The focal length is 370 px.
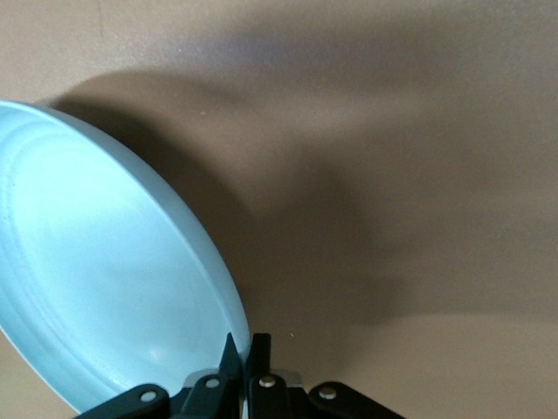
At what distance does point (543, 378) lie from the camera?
15.6 centimetres

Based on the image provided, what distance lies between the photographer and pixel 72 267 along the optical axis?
193 mm

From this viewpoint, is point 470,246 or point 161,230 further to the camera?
point 161,230

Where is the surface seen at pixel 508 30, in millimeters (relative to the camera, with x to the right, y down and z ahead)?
(66, -51, 106)

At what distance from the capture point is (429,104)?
0.399ft

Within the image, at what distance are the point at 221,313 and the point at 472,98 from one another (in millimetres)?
130

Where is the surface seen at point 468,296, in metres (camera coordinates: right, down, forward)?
(0.078, 0.036, 0.150)

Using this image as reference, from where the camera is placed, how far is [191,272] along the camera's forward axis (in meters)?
0.163

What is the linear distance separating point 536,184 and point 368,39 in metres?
0.074

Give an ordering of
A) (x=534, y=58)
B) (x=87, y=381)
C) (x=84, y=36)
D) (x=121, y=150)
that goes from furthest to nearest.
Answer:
(x=87, y=381) → (x=84, y=36) → (x=121, y=150) → (x=534, y=58)

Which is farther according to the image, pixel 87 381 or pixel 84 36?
pixel 87 381

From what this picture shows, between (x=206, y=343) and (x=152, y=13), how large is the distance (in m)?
0.145

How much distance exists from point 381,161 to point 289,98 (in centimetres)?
4.1

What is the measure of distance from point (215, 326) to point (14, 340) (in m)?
0.128

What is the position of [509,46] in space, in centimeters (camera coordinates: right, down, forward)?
(6.7, -4.8, 10.8)

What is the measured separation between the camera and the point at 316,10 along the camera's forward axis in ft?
0.390

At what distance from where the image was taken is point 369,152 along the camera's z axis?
13.6 centimetres

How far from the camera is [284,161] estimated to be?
0.490ft

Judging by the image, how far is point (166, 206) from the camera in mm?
126

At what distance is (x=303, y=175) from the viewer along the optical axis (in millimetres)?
150

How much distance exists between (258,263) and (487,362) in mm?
113

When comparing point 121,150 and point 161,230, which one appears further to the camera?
point 161,230

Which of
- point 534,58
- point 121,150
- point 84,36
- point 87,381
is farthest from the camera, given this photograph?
point 87,381
